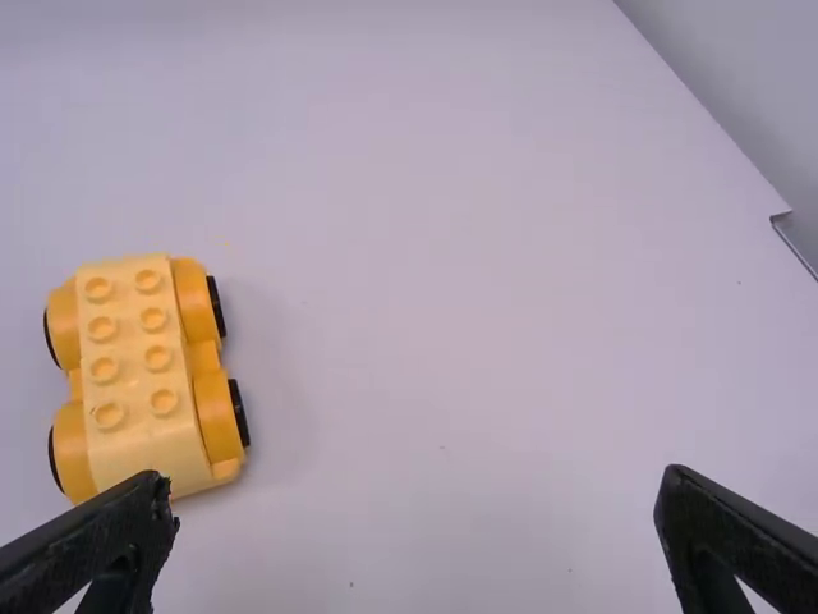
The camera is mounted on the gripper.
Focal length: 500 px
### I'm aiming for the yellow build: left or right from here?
Hmm, left.

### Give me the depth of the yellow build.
Its depth is about 17 centimeters.

